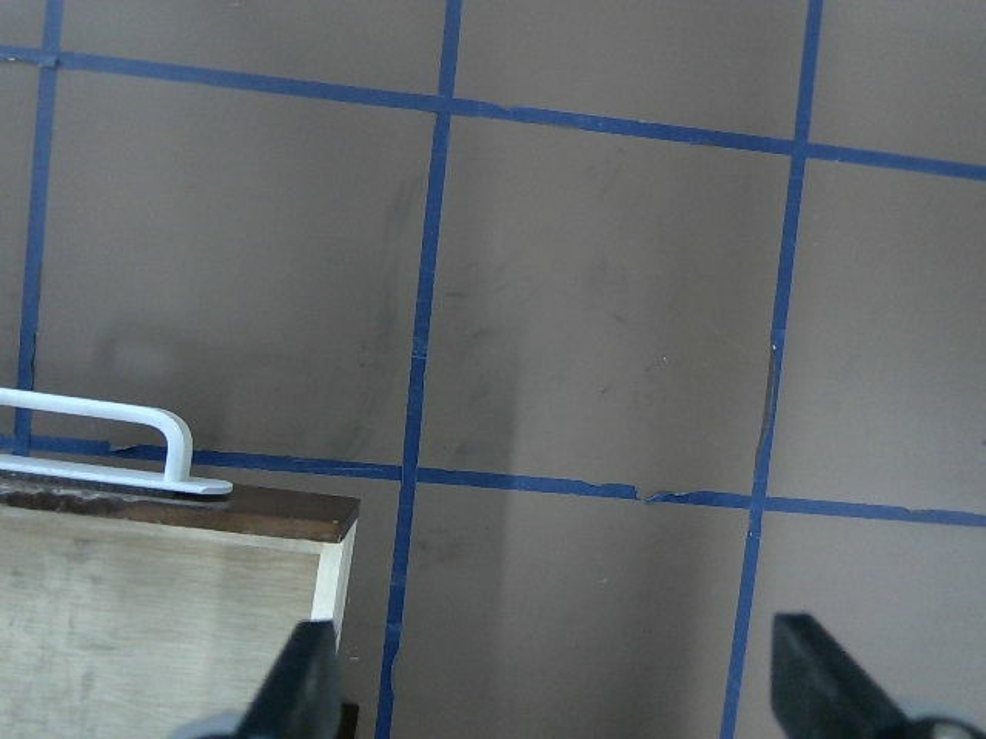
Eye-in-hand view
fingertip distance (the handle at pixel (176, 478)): 219 mm
